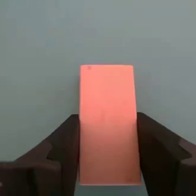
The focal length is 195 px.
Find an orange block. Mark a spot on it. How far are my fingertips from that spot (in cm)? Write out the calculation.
Where the fingertips would meet: at (104, 121), depth ≈ 10.9 cm
Orange block: at (106, 124), depth ≈ 9.6 cm
Ahead = object depth - fingertip depth = 9.6 - 10.9 = -1.3 cm
Right of the fingertips ≈ 0.0 cm
Down from the fingertips ≈ -0.1 cm
Distance = sqrt(ahead^2 + right^2 + down^2) = sqrt((-1.3)^2 + 0.0^2 + (-0.1)^2) = 1.3 cm
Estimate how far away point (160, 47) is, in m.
0.121
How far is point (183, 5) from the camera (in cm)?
12.6
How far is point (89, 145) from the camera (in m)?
0.094
